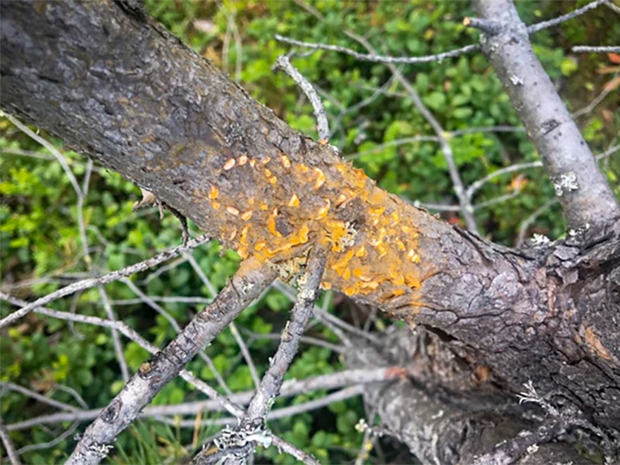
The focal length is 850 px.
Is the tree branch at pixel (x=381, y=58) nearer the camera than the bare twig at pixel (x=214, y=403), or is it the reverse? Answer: tree branch
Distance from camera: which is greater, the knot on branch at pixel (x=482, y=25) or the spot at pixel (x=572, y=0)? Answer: spot at pixel (x=572, y=0)
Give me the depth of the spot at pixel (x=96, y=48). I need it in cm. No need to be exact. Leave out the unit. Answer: 34
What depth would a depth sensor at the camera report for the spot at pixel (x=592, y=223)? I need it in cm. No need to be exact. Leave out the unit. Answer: 49
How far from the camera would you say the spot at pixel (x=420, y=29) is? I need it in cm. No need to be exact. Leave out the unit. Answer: 75
